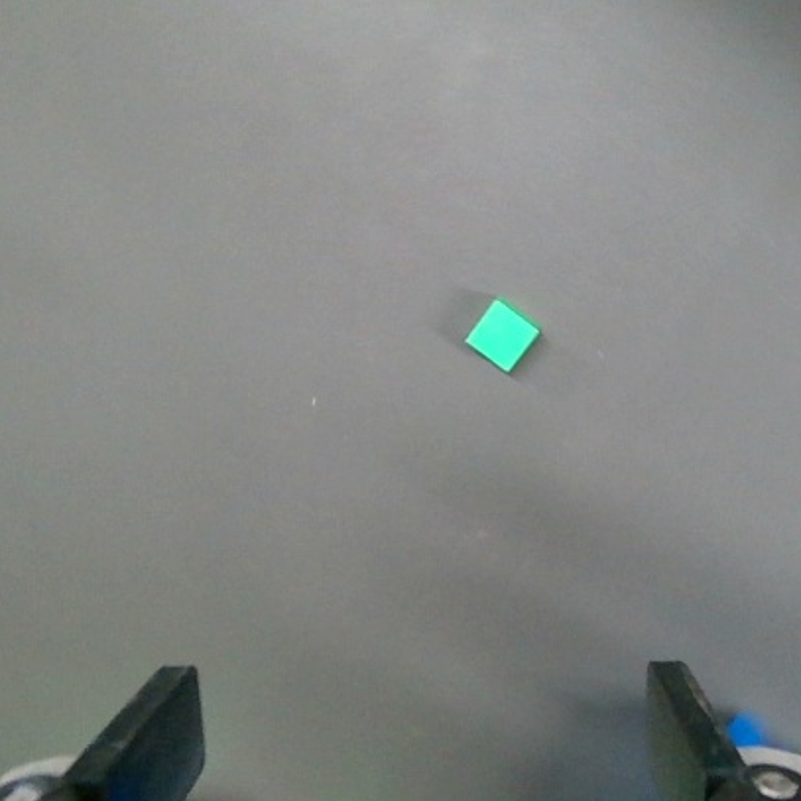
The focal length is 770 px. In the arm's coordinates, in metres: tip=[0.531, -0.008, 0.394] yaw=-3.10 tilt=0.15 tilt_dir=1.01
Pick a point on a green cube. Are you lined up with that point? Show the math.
Green cube: pixel (502, 335)
Spot straight below the gripper: (507, 394)
Gap right in the picture: about -0.002 m
Gap up in the picture: about 0.045 m
Picture right, in the arm's axes = (cos(yaw), sin(yaw)) = (cos(-3.10), sin(-3.10)) = (-0.999, -0.042)
Picture up, in the arm's axes = (-sin(yaw), cos(yaw)) = (0.042, -0.999)
Move = gap right * picture right + gap up * picture up = -0.002 * (-0.999, -0.042) + 0.045 * (0.042, -0.999) = (0.004, -0.045) m
New position = tip + move = (0.531, -0.008) + (0.004, -0.045) = (0.535, -0.053) m
Distance to move = sqrt(0.004^2 + (-0.045)^2) = 0.045 m
Lined up (within 0.02 m)? 0.045 >= 0.02, so no
